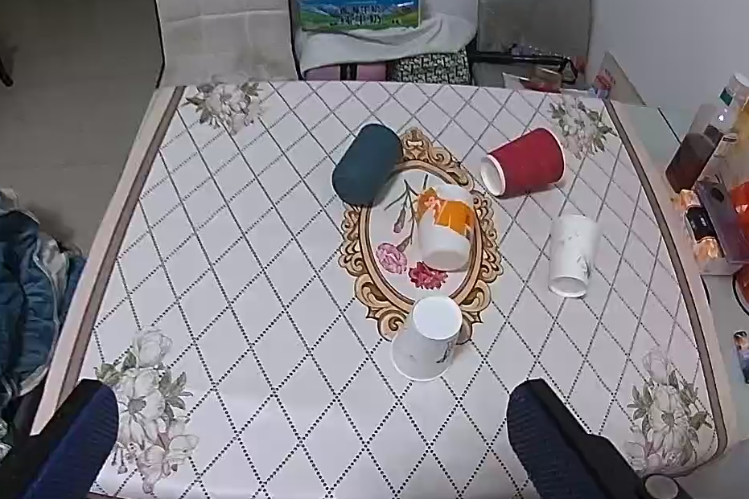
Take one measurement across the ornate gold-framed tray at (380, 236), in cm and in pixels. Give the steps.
Physical size ≈ 21.0 cm
Opposite edges: (367, 207), (490, 298)
Size in pixels = √((490 - 367)² + (298 - 207)²) = 153 px
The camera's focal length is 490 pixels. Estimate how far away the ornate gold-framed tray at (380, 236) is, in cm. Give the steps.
Depth = focal length · physical size / size in pixels = 490 · 21.0 / 153 = 67.3 cm
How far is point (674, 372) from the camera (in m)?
0.509
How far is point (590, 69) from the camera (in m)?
1.388
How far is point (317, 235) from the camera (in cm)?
66.2
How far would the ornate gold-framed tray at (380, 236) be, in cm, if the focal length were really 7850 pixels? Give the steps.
Depth = focal length · physical size / size in pixels = 7850 · 21.0 / 153 = 1077.5 cm
